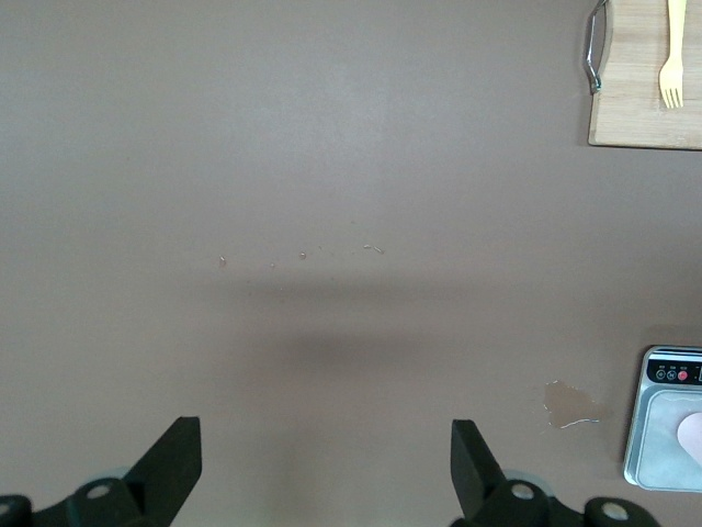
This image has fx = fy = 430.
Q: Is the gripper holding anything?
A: No, the gripper's jaws are open and empty.
Q: Give me the range from the camera to the scale at column 666, row 432. I need it in cm. Tell me briefly.
A: The scale at column 666, row 432 sits 55.4cm from the camera.
Q: Camera-to-pixel column 265, row 345 range? I need it in cm. Tell me briefly.
A: The camera is separated from pixel column 265, row 345 by 56.6cm.
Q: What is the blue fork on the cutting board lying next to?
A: The fork is pale yellow, not blue.
Q: what is distance of pixel column 337, row 348 to the camera
I need it in cm. Answer in a sentence.
A: The z-distance from the camera to pixel column 337, row 348 is 56.7cm.
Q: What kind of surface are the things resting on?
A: They are on a plain, smooth greyish surface with some wet spots on it.
